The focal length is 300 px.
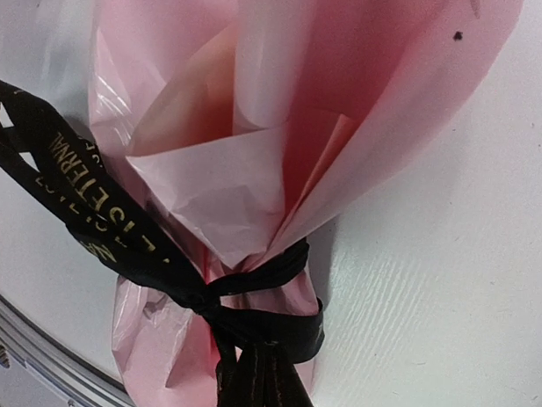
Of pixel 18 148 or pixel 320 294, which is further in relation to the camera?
pixel 320 294

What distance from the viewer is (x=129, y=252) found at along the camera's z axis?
0.097 meters

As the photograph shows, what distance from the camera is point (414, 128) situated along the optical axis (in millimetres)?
131

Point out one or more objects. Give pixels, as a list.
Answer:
- paper [243, 167]

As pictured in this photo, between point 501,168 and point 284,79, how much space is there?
0.133 meters

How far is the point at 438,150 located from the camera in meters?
0.147

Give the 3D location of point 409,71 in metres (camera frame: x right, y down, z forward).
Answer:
(0.066, -0.062, 0.125)

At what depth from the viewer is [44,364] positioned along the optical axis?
254 millimetres

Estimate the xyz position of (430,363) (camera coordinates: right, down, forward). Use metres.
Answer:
(0.113, 0.113, 0.173)

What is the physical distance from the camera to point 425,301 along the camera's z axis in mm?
165

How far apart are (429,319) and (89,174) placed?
20.4 cm

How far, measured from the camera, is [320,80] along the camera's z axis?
0.141 m

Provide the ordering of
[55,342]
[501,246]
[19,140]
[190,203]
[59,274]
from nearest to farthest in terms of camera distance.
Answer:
[190,203], [19,140], [501,246], [59,274], [55,342]

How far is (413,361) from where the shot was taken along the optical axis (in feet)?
0.575

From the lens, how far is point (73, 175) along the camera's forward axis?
0.107m

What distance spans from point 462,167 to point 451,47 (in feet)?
0.214

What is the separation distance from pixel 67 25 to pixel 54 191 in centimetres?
16.7

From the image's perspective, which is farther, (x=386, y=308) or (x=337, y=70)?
(x=386, y=308)
